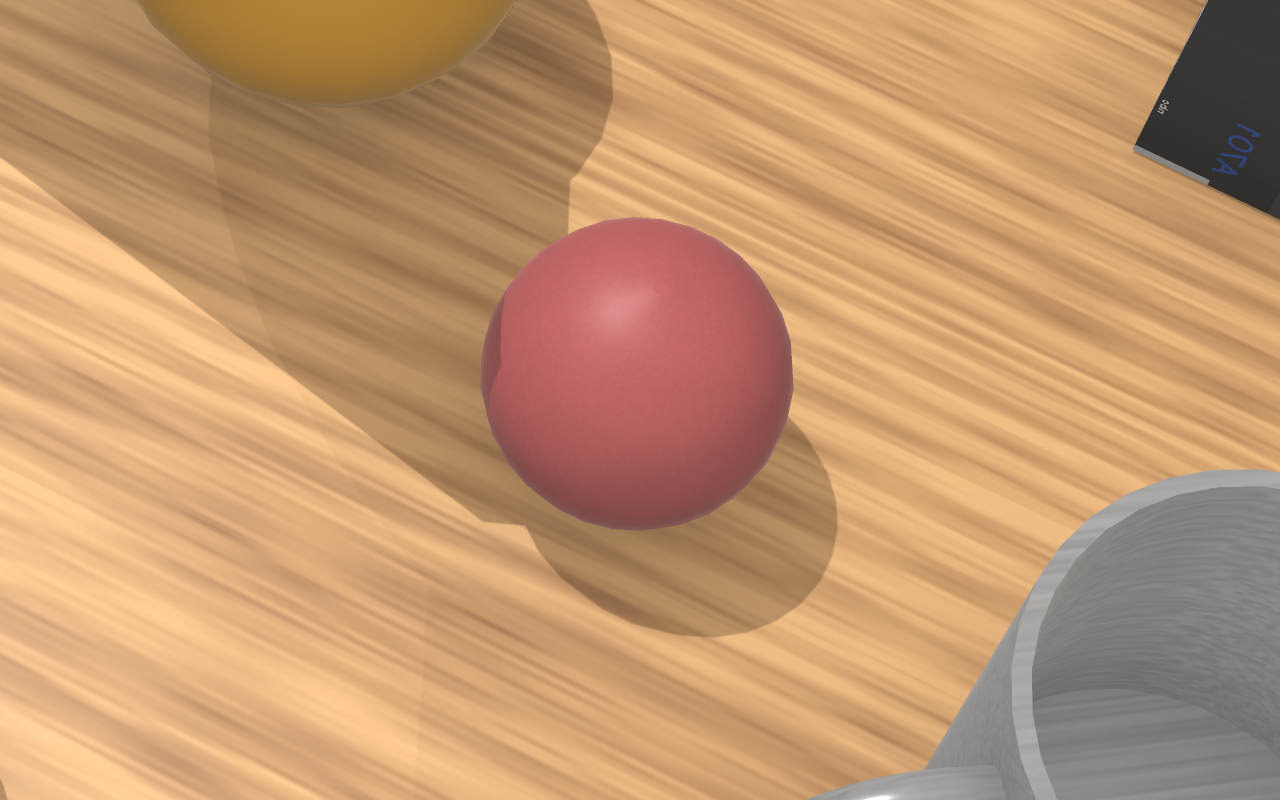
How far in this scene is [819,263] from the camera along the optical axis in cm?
50.8

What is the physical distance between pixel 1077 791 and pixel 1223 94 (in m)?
0.141

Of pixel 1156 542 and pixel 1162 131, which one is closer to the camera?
pixel 1156 542

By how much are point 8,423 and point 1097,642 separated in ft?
0.625

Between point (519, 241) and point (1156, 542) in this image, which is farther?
point (519, 241)

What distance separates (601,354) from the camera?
0.431 m

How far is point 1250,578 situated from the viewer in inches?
16.86

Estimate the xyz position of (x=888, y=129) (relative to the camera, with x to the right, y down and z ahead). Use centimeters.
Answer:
(4.9, -5.3, 52.7)

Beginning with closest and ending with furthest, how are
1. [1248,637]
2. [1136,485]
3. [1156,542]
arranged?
[1156,542] < [1248,637] < [1136,485]

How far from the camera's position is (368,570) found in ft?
1.511

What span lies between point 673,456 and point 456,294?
0.075 meters

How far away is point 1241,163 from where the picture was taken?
522 millimetres

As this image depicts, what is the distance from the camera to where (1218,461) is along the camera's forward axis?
19.61 inches

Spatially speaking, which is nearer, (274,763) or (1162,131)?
(274,763)

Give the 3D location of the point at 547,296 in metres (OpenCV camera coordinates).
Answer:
(-0.015, -0.017, 0.439)

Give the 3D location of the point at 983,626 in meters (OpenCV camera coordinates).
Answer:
(0.061, 0.040, 0.473)

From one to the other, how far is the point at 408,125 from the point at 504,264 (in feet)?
0.117

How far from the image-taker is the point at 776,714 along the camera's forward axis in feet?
1.502

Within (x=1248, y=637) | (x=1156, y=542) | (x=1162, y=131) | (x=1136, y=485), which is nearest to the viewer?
(x=1156, y=542)

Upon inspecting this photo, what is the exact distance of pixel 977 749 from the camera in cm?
39.6

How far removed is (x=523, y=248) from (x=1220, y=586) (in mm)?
146

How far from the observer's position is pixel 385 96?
1.602ft

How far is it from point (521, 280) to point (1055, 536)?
0.365ft
